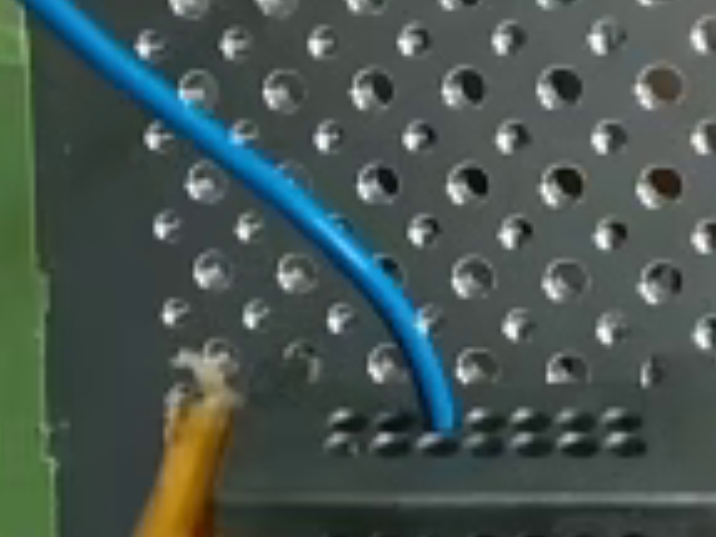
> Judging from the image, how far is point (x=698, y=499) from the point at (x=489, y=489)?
1.7 cm
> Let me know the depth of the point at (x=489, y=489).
12.1 cm
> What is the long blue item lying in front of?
A dark perforated panel
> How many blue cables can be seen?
One
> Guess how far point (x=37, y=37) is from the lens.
33.5 cm
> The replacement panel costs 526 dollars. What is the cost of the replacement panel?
The replacement panel costs 526 dollars.
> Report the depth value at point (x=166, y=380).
34.6 cm
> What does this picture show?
A blue cable runs across a dark metal panel full of round holes, with a frayed orange-yellow object at the lower left and a green strip along the left edge.
